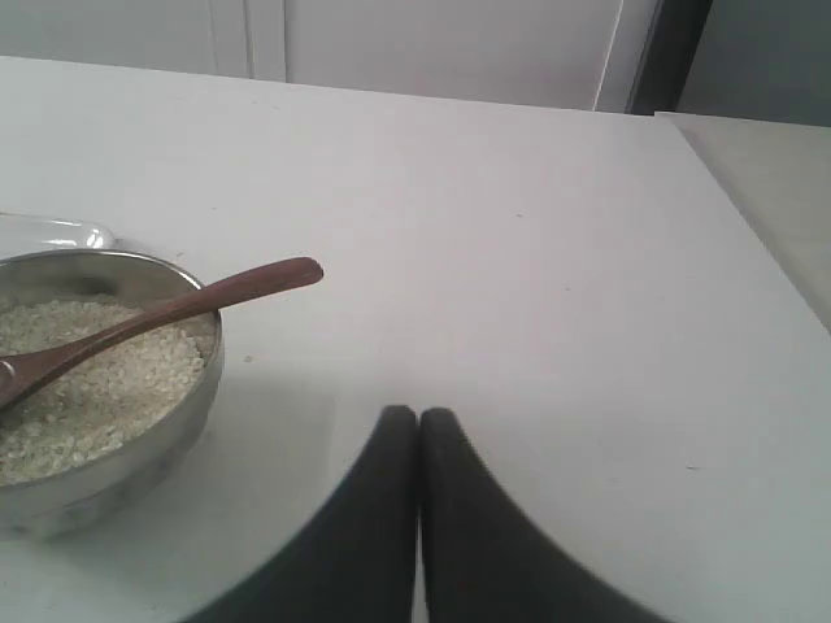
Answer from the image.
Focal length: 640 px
<question>At which pixel can you see a spoon handle, and how far away, in centimeters? Answer "unknown" if you can't see it.</question>
<answer>(208, 299), 29cm</answer>
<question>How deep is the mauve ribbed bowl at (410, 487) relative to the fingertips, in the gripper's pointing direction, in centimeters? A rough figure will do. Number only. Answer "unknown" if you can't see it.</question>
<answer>unknown</answer>
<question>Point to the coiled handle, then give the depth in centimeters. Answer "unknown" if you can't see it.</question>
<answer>unknown</answer>
<question>Give the pixel coordinates of a bowl. Answer "unknown" if you can't see it.</question>
<answer>(130, 428)</answer>
